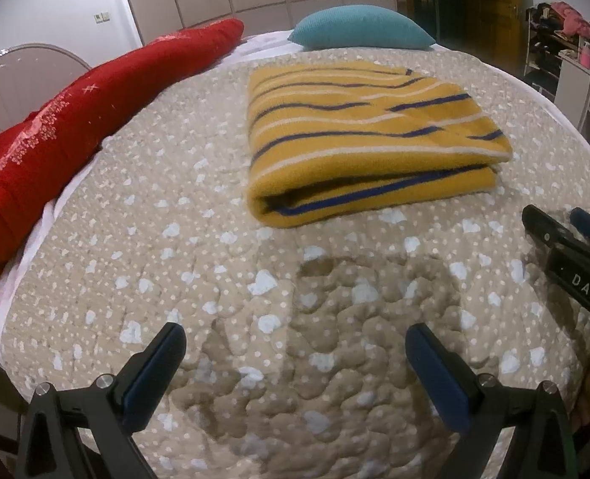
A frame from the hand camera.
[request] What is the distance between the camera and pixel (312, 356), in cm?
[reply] 12 centimeters
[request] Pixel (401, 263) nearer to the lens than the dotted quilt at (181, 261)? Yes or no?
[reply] yes
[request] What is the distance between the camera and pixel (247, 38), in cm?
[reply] 102 centimeters
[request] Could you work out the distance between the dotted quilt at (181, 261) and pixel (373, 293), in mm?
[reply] 132 millimeters
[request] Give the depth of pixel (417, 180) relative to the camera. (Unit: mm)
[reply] 161 millimeters
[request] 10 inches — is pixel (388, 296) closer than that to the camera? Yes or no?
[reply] yes
